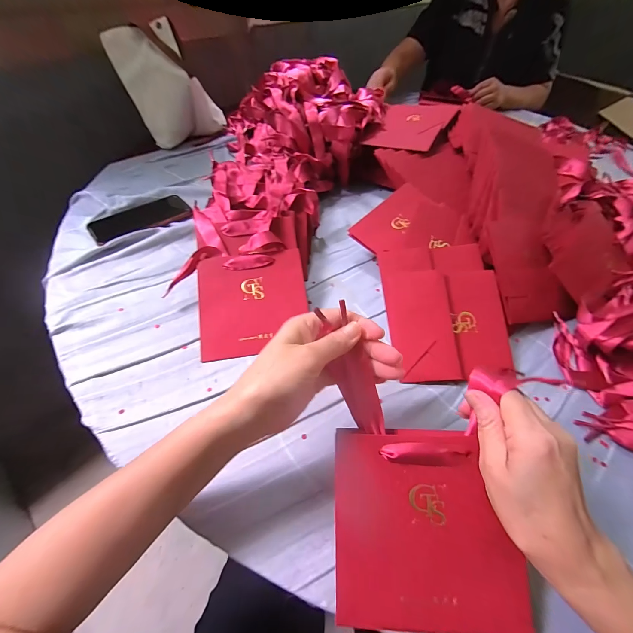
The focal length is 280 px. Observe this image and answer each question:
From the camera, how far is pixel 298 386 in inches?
7.61

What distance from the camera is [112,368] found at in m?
0.336

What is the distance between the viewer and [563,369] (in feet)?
1.123

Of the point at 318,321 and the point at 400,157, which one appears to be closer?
the point at 318,321

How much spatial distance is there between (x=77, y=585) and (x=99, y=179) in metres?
0.678

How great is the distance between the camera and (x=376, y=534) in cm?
21.6

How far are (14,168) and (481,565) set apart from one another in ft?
4.199

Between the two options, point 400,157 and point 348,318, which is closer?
point 348,318

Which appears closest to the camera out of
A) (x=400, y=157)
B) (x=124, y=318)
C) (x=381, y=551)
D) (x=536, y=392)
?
(x=381, y=551)

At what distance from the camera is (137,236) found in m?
0.476

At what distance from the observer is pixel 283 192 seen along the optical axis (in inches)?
17.80

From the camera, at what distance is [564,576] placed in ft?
0.548

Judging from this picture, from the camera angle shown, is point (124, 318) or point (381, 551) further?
point (124, 318)

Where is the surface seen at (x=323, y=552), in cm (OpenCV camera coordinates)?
(0.6, 19.8, 23.6)

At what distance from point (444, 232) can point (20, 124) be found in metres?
1.152

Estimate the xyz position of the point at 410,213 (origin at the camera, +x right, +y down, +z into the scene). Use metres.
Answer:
(0.147, -0.161, 0.439)

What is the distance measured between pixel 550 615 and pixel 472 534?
0.084 meters

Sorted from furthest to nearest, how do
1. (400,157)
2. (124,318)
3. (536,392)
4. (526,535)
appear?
(400,157) → (124,318) → (536,392) → (526,535)

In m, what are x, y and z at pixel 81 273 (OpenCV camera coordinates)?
(-0.356, -0.065, 0.426)

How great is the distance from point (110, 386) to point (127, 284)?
16.4 centimetres

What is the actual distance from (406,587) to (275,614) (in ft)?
1.000

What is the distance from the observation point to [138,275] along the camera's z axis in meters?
0.427

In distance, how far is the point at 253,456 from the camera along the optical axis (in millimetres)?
279
